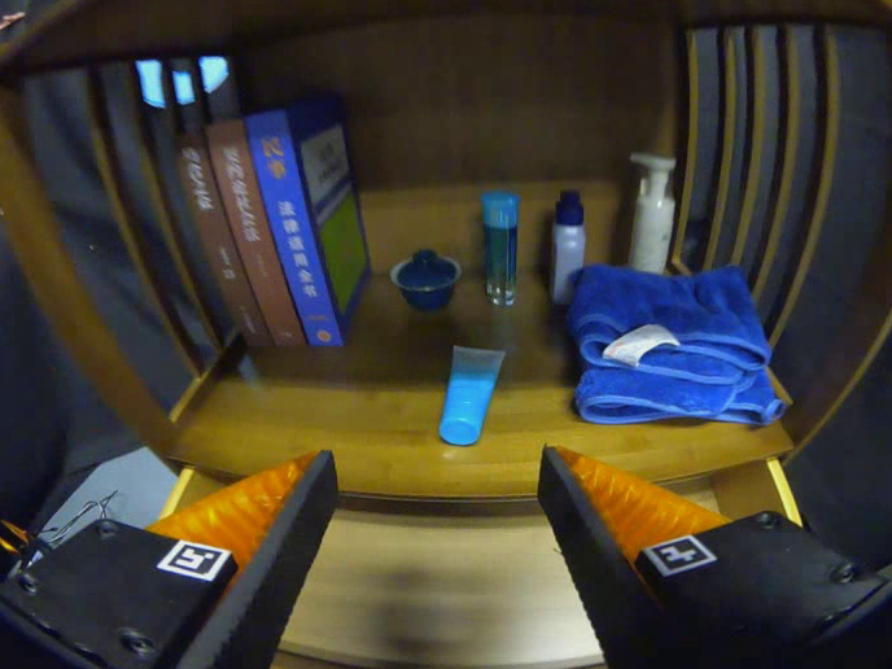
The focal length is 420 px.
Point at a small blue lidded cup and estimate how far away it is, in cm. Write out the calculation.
Pixel: (425, 279)
Opposite edges: (394, 267), (453, 292)
Apparent size = √((453 - 394)² + (292 - 267)²) = 64 px
True size ≈ 7.1 cm
Distance = focal length · true size / apparent size = 420 · 7.1 / 64 = 46.6 cm
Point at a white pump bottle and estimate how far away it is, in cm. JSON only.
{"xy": [652, 211], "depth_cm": 39.5}
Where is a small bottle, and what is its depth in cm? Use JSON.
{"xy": [568, 245], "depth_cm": 40.8}
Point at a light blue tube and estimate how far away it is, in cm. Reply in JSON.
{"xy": [468, 393], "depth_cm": 32.6}
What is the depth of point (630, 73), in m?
0.38
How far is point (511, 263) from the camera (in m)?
0.44
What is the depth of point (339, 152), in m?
0.43
